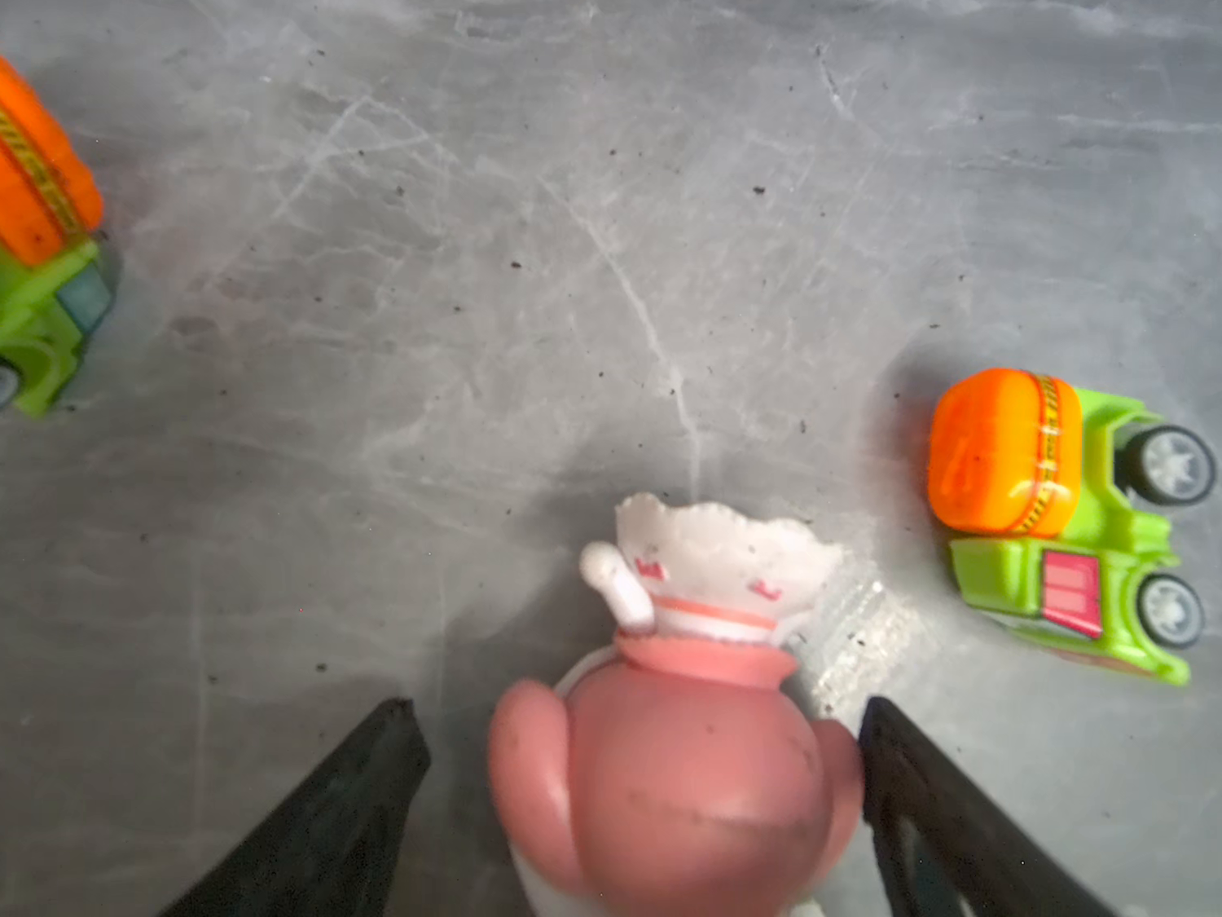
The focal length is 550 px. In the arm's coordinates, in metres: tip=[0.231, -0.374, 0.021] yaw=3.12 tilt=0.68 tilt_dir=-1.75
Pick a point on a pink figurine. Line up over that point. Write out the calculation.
Pink figurine: pixel (679, 770)
Spot straight below the gripper: (632, 735)
Gap right in the image ≈ 0.003 m
Gap up in the image ≈ 0.004 m
Image right, in the arm's axes = (cos(yaw), sin(yaw)) = (cos(3.12), sin(3.12)) = (-1.000, 0.022)
Image up, in the arm's axes = (-sin(yaw), cos(yaw)) = (-0.022, -1.000)
Move = gap right × image right + gap up × image up = 0.003 × (-1.000, 0.022) + 0.004 × (-0.022, -1.000) = (-0.003, -0.004) m
New position = tip + move = (0.231, -0.374) + (-0.003, -0.004) = (0.228, -0.378) m
Length of the move = √((-0.003)² + (-0.004)²) = 0.005 m
Lined up already (within 0.02 m)? 0.005 < 0.02, so yes
